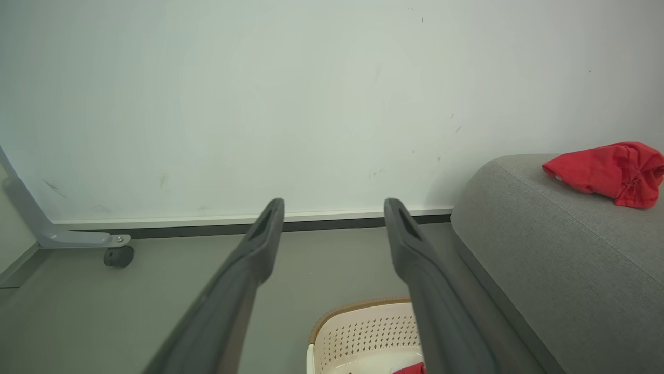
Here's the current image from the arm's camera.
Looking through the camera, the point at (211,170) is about sixty-three centimetres away.
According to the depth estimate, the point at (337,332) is forty-six centimetres from the camera.
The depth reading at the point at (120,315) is fifty-one centimetres.
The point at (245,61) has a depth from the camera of fifty-one centimetres.
